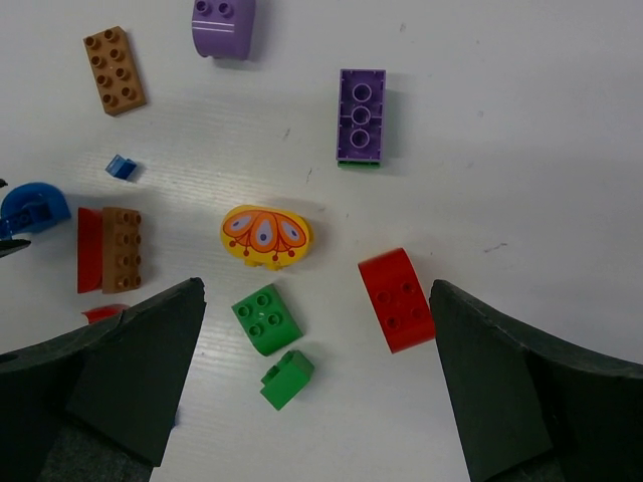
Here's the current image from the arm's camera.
Horizontally, the small blue lego near (34, 206) falls on this side of the gripper in the photo: left
The small blue lego near (34, 206) is placed, relative to the red block near (394, 288), to the left in this shot.
In image terms, the vertical direction the red block near (394, 288) must move to reach the small blue lego near (34, 206) is up.
